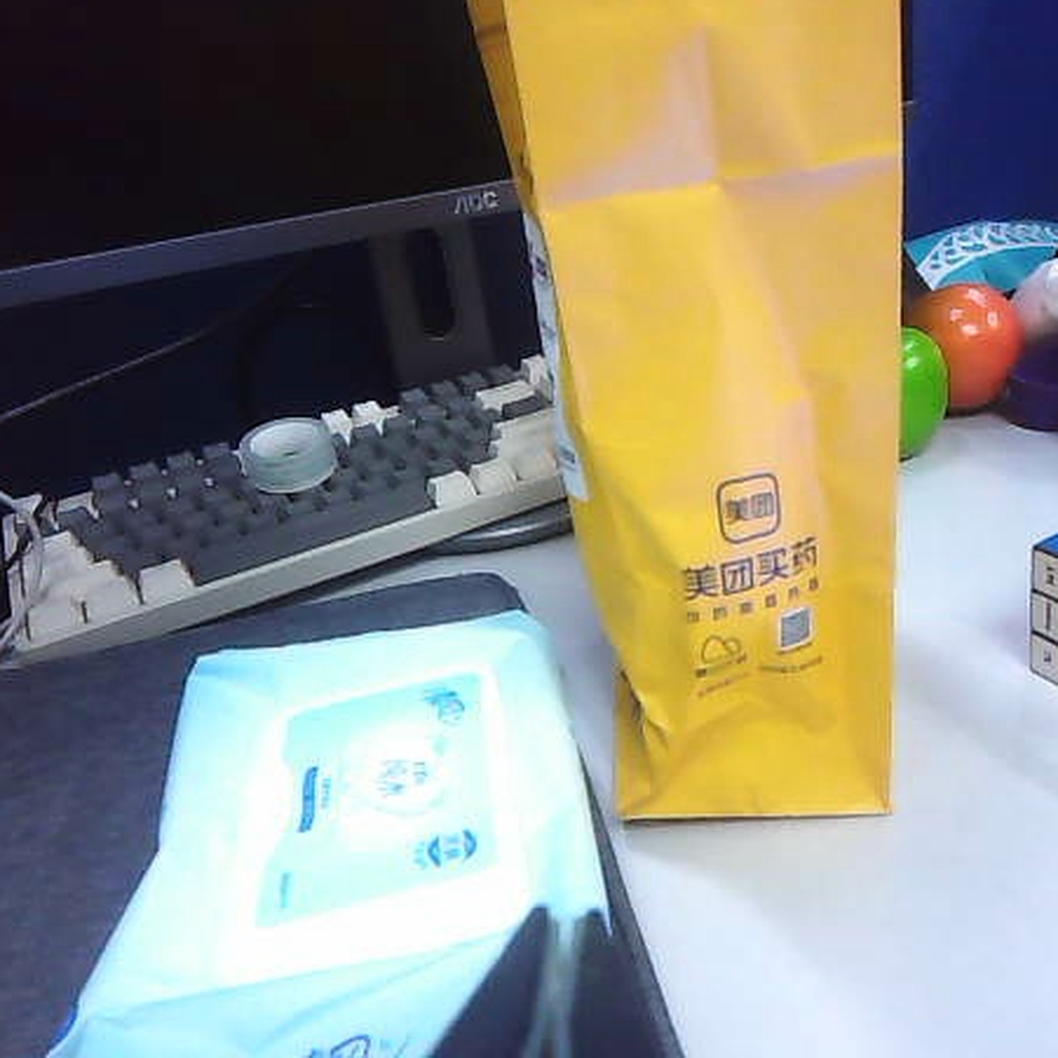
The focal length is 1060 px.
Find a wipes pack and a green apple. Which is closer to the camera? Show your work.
Wipes pack: pixel (376, 798), depth ≈ 28.8 cm
Green apple: pixel (923, 367), depth ≈ 59.7 cm
Comparison: 28.8 < 59.7
Closer: wipes pack
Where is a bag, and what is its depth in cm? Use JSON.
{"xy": [693, 85], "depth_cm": 26.5}
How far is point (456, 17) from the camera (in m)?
0.52
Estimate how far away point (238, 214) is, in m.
0.50
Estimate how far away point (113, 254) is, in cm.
47.6
